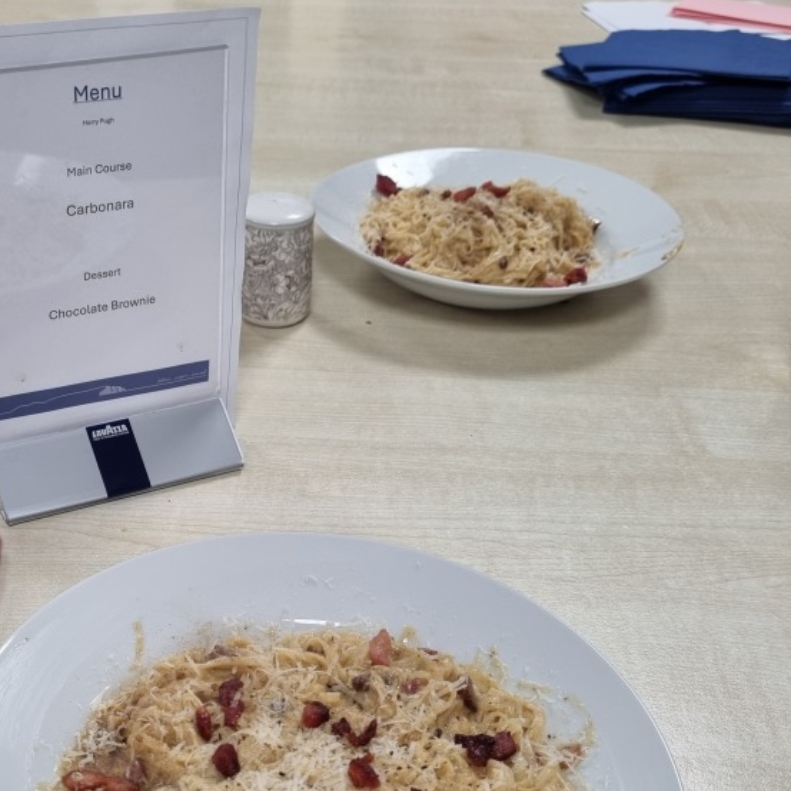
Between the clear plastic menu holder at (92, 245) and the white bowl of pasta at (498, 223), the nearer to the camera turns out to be the clear plastic menu holder.
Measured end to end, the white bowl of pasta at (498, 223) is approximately 0.229 metres.
